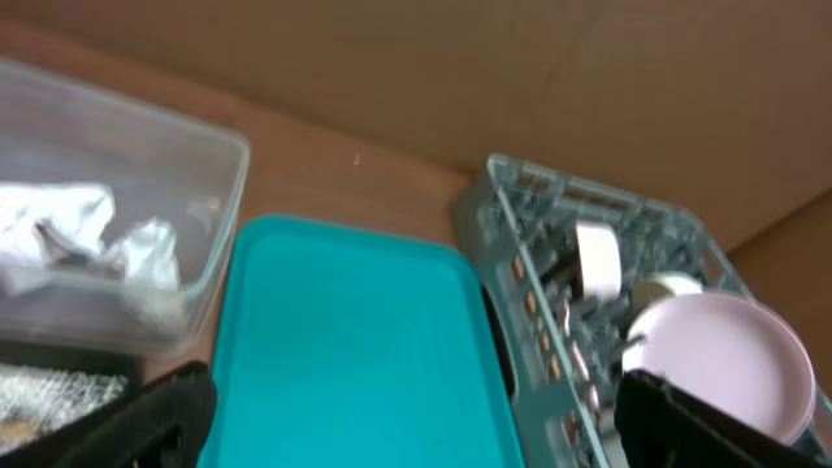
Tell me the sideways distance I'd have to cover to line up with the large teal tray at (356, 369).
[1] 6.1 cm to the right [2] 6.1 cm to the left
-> [2]
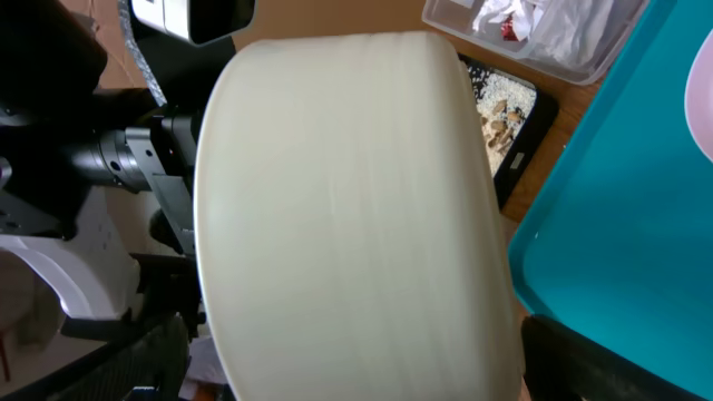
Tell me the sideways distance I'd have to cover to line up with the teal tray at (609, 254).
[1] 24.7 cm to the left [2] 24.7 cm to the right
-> [2]
